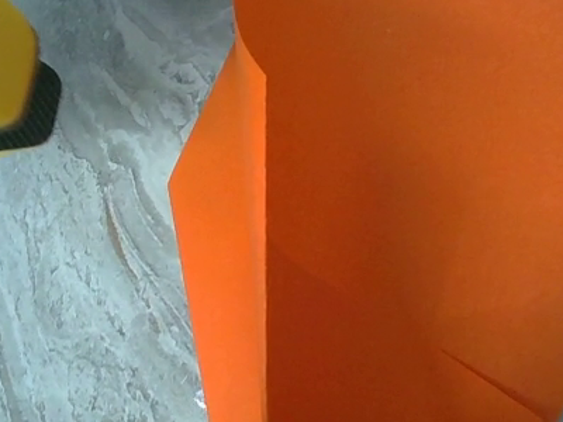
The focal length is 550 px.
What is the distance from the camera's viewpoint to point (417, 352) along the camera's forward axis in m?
0.095

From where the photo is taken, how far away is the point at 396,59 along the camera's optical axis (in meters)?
0.107

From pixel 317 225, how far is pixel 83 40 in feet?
0.328

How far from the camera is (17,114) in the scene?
0.077m

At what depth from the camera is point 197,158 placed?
0.428ft

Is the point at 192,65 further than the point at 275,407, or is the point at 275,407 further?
the point at 192,65

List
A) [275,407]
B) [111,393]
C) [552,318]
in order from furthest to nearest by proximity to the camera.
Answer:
[111,393] → [275,407] → [552,318]

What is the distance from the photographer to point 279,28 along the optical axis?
123mm

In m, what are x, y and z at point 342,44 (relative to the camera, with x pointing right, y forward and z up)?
(0.012, 0.114, 0.033)

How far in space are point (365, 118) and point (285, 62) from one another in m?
0.024

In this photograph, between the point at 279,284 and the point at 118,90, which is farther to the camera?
the point at 118,90

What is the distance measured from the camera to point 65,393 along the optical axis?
0.457 feet

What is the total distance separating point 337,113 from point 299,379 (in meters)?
0.053

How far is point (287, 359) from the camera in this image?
107 mm

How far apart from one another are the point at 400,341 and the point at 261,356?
0.096ft

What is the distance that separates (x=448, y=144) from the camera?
0.099 m

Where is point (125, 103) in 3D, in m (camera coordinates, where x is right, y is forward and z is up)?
(-0.042, 0.148, 0.029)

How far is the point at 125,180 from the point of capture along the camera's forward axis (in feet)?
0.468

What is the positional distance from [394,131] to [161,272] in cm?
6.3

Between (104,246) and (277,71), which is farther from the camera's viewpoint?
(104,246)

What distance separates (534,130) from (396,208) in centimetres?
2.6

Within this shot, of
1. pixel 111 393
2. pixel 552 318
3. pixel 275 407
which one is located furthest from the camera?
pixel 111 393

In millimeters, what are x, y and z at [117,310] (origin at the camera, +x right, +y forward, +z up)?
(-41, 135, -25)
